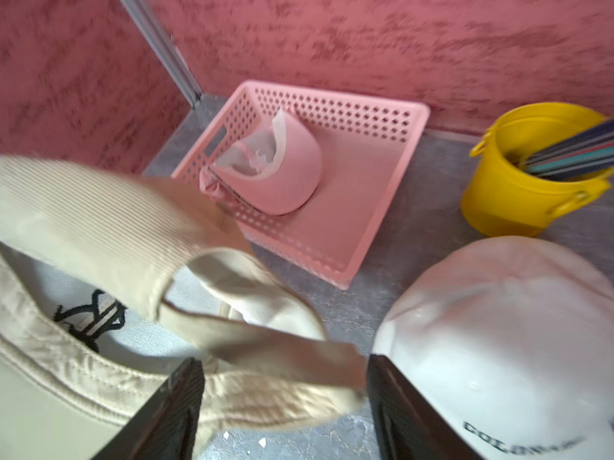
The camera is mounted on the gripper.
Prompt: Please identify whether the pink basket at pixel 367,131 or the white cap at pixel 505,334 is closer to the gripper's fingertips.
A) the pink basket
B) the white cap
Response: B)

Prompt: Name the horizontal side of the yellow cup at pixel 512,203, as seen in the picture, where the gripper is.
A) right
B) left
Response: B)

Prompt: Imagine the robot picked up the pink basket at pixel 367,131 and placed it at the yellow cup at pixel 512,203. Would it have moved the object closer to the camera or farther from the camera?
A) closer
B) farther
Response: A)

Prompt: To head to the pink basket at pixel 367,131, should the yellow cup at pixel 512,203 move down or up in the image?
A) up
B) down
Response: A)

